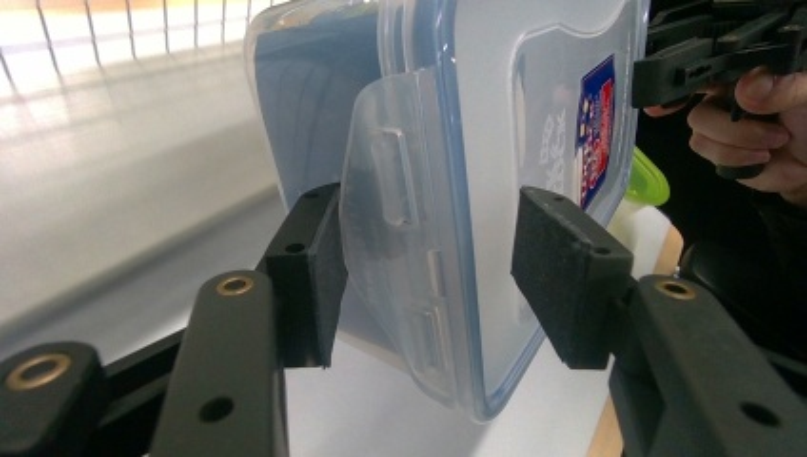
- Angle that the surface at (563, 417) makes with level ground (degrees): 0 deg
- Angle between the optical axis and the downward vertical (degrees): 46 deg
